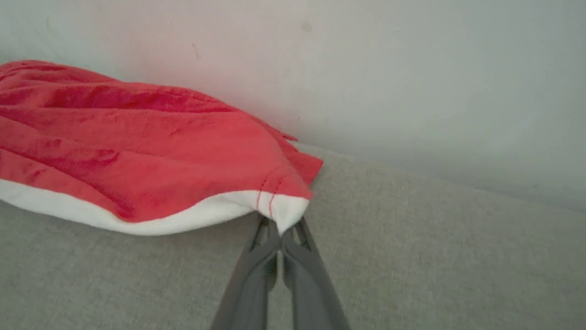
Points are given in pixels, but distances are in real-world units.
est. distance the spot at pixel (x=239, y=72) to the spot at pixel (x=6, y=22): 36.4cm
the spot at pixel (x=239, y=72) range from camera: 30.1cm
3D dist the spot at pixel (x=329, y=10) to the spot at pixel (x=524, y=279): 22.9cm
